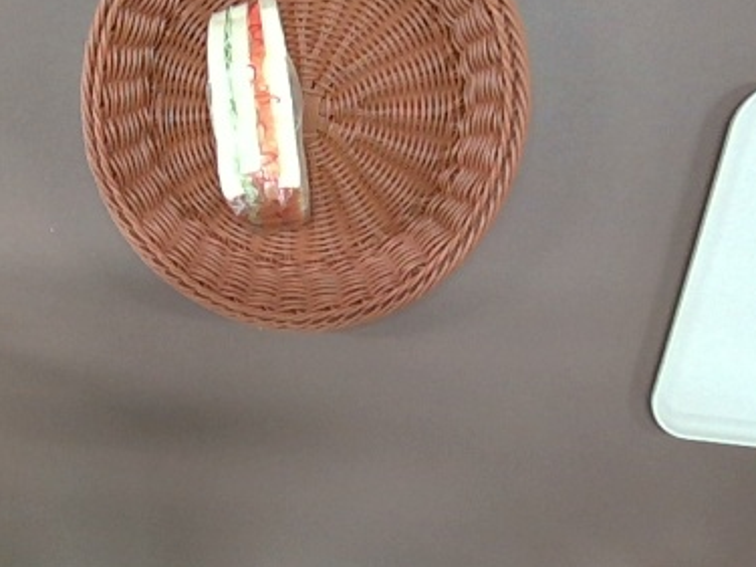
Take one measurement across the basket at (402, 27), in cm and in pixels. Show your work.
Physical size ≈ 29.0 cm
Edge pixels: (83, 114), (527, 114)
Size in pixels = 527 − 83 = 444 px
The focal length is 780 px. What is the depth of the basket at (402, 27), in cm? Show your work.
Distance from the camera = focal length × physical size ÷ size in pixels = 780 × 29.0 ÷ 444 = 50.9 cm
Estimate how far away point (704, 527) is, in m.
0.652
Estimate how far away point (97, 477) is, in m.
0.681
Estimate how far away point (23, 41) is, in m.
0.558
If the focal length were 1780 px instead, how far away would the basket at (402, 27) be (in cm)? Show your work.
Distance from the camera = focal length × physical size ÷ size in pixels = 1780 × 29.0 ÷ 444 = 116.3 cm
